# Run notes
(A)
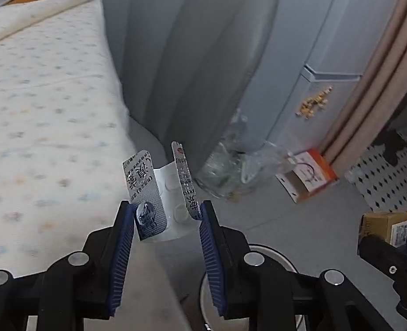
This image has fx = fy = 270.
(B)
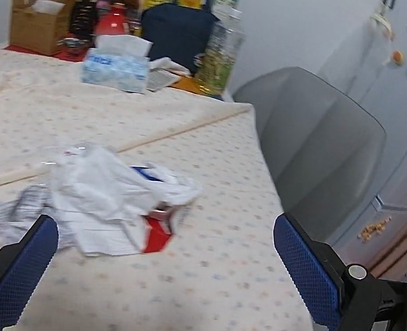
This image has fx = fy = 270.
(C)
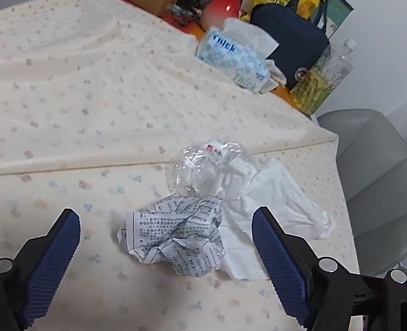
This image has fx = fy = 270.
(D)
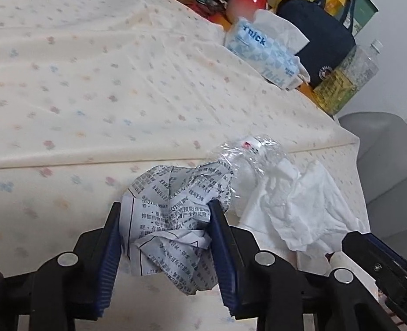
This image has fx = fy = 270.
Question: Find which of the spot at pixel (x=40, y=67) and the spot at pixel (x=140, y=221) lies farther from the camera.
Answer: the spot at pixel (x=40, y=67)

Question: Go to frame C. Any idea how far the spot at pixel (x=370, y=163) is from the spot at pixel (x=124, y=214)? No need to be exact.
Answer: approximately 73 centimetres

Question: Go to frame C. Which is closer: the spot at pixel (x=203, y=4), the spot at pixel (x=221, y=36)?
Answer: the spot at pixel (x=221, y=36)

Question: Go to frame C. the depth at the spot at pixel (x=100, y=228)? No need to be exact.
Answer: approximately 19 centimetres

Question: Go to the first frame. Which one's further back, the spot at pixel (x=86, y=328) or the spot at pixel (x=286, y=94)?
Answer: the spot at pixel (x=286, y=94)

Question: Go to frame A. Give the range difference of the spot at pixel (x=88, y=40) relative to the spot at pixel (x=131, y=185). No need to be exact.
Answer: approximately 21 centimetres

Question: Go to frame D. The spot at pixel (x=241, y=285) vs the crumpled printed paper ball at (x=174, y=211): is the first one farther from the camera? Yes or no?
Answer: no

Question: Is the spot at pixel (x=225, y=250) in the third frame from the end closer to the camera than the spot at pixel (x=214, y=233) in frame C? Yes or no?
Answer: no

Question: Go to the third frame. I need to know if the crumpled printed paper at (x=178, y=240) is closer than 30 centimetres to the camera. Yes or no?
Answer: yes

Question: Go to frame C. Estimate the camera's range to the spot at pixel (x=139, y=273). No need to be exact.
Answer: approximately 19 centimetres

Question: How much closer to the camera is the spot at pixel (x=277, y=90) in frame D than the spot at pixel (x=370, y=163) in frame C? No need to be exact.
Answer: 21 centimetres

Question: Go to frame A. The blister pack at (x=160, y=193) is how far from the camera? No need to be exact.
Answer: approximately 12 centimetres

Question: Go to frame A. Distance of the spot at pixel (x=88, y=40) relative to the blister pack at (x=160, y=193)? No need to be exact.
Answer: approximately 33 centimetres

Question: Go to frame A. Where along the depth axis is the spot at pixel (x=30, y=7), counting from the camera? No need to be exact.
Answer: approximately 33 centimetres

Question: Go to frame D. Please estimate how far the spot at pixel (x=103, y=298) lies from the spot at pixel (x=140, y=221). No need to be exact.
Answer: approximately 4 centimetres

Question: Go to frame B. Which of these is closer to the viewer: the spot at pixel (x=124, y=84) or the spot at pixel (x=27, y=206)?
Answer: the spot at pixel (x=27, y=206)

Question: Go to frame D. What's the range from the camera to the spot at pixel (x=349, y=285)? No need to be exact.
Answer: approximately 7 centimetres

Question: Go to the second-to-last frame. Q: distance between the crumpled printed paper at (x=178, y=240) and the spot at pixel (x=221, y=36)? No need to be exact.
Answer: approximately 41 centimetres

